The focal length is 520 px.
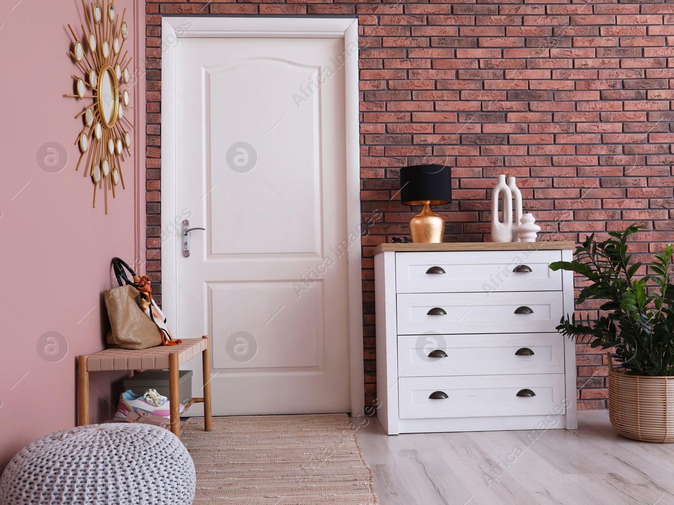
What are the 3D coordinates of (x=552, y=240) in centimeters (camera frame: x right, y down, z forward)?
(121, -7, 289)

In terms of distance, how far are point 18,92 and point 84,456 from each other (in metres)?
1.09

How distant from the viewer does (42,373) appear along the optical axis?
1.66 meters

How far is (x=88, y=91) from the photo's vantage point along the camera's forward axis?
6.78 ft

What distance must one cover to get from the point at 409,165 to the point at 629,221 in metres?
1.29

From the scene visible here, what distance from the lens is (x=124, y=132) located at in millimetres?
2457

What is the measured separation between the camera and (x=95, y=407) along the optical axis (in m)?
2.09

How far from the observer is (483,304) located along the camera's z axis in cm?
246

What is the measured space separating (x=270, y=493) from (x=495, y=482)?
796 mm

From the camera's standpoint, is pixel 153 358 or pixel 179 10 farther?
pixel 179 10

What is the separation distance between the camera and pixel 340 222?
2900 mm

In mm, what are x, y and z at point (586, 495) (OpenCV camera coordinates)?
(830, 808, 1713)

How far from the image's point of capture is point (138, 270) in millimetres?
2691

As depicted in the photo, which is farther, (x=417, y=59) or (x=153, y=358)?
(x=417, y=59)

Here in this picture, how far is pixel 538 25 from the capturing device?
292cm

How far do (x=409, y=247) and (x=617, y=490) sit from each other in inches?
48.8

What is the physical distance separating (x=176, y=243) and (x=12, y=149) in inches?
52.2

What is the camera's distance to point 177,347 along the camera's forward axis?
7.09 ft

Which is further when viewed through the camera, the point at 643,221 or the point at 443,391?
the point at 643,221

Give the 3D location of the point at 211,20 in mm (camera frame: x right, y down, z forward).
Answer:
(-693, -1284, 2844)

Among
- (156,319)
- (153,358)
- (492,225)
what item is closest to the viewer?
(153,358)

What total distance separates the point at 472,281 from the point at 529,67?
4.41 feet

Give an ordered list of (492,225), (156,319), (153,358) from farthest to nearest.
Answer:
(492,225), (156,319), (153,358)
